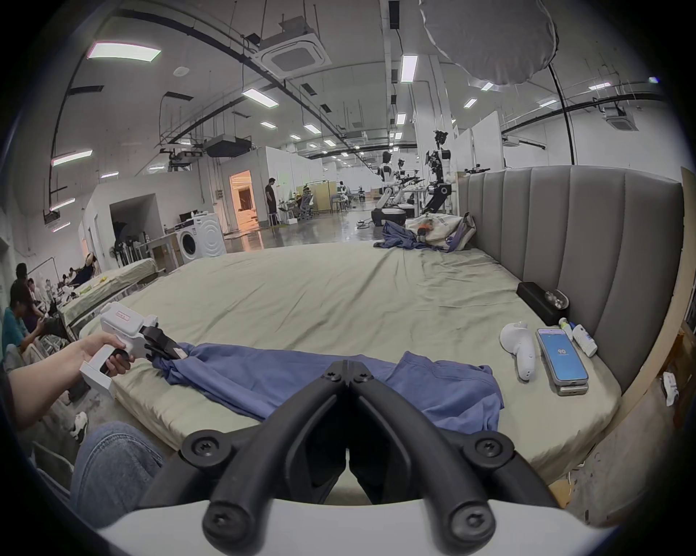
> How far back from the lens is the spot at (236,259)? (in cm) Digits only.
114.9
> How far back from the lens is the spot at (186,233)? (in cm) Digits only.
253.1
> How far back from the lens is the spot at (462,227)? (in cm) Digits only.
83.2
> How far back from the lens is the spot at (259,194)? (in cm) Digits only.
650.8
> How far back from the lens is the spot at (273,337)? (in cm) Digits only.
42.2
> How far back from the lens is the spot at (222,142)? (in cm) Digits only.
494.2
> How far does the camera sit from the spot at (204,304)? (in cm) Digits only.
60.0
> Not the pixel distance, the real one: how far is the spot at (204,304) from the spot at (222,142)? (in cm) Digits only.
723.6
